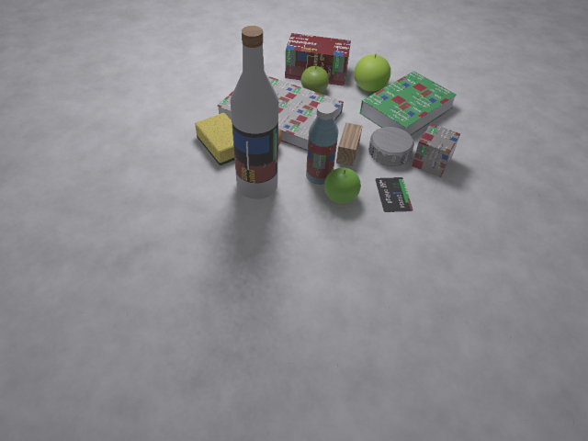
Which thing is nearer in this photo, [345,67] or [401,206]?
[401,206]

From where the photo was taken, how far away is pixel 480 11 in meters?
1.387

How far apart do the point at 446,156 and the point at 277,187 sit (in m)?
0.315

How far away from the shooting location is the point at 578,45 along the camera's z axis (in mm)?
1283

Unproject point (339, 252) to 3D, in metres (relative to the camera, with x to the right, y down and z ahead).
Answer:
(0.075, 0.053, 0.818)

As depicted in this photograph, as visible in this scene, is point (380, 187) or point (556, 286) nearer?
point (556, 286)

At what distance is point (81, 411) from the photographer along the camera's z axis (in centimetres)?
63.6

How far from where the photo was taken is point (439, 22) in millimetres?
1338

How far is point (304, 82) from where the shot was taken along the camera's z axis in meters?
1.072

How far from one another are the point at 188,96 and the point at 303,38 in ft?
0.956

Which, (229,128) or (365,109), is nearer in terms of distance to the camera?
(229,128)

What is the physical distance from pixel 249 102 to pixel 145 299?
0.336m

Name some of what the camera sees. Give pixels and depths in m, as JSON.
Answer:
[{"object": "book", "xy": [408, 103], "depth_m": 1.035}, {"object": "block", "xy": [348, 144], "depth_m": 0.931}]

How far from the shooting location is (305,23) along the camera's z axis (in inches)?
51.60

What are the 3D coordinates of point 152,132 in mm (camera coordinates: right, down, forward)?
(-286, -178, 1000)

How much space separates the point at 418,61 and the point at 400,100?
232mm

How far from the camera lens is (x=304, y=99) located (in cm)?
104.4

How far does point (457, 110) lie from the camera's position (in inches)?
42.61
